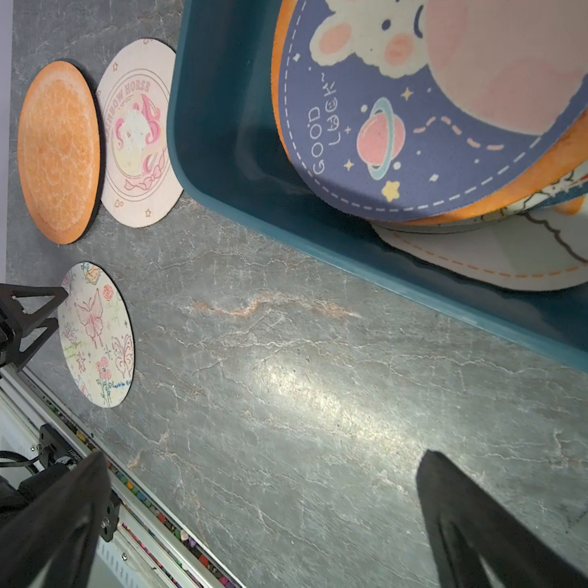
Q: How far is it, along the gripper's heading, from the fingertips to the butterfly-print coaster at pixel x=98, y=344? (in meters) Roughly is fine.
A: 0.30m
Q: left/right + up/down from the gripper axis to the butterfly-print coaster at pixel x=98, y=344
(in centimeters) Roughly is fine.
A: 22cm left, then 17cm down
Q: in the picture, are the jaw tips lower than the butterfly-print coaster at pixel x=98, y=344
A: yes
